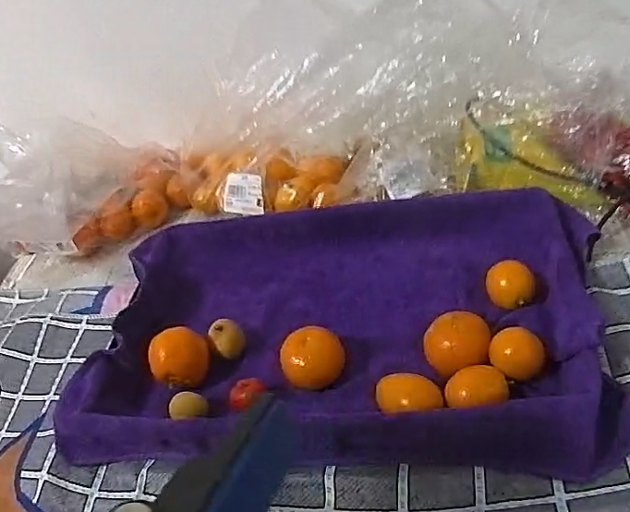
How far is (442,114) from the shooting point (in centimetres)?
46.5

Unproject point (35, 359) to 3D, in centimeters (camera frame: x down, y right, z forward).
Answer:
(9.0, -25.9, 46.7)

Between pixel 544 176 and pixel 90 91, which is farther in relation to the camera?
pixel 90 91

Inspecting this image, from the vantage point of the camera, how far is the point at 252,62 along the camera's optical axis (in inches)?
19.68

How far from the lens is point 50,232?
49.5 centimetres

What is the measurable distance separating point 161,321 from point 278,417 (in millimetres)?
358

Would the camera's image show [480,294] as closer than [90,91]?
Yes

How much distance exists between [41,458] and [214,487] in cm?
35.7

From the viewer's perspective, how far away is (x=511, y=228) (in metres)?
0.42

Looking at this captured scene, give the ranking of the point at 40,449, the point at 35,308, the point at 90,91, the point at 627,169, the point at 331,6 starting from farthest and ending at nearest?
the point at 90,91, the point at 35,308, the point at 331,6, the point at 627,169, the point at 40,449

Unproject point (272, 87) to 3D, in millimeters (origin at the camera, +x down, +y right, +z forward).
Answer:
(-153, -45, 513)

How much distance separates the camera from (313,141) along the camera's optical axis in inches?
20.77

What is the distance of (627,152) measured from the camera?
1.328 feet

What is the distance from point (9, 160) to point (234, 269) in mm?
237

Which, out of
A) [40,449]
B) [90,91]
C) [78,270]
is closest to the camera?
[40,449]

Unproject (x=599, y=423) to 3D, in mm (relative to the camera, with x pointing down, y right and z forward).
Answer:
(92, 147, 266)

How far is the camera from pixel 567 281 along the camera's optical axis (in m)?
0.34

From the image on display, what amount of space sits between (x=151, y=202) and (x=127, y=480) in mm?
311

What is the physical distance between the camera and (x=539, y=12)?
336mm

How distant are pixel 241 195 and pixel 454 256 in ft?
0.72

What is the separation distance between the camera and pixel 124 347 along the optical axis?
39.7 centimetres

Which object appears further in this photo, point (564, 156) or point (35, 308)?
point (35, 308)

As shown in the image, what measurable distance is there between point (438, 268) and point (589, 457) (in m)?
0.20
